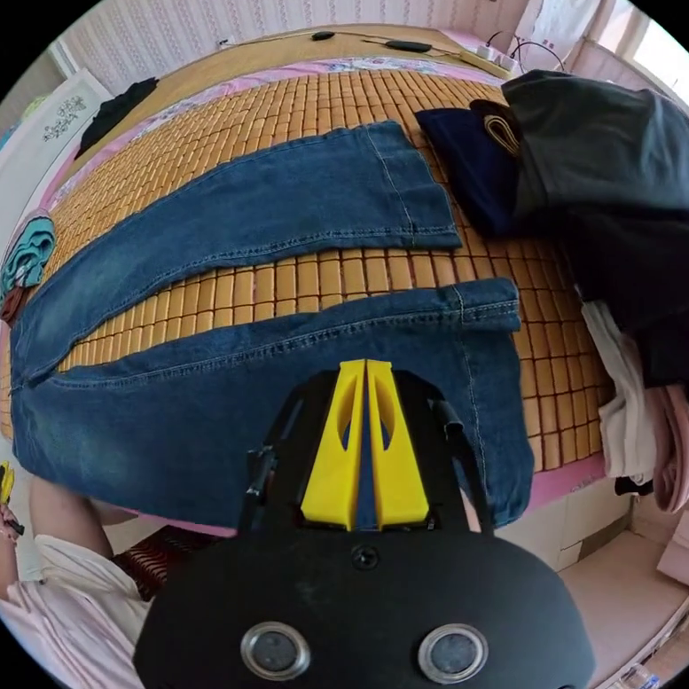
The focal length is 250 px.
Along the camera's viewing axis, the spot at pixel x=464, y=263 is 0.262 meters out.
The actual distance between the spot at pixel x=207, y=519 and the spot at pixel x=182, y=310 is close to 0.256 meters.
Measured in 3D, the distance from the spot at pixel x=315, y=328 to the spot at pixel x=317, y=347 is 0.018 meters.
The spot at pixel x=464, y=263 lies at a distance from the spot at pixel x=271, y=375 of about 0.247 meters.
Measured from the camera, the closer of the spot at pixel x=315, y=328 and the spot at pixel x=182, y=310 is the spot at pixel x=315, y=328.
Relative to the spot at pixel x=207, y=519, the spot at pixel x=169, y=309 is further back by 0.065 meters.
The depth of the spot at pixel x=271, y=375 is 0.245 meters.
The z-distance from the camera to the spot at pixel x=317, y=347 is 0.242 meters.
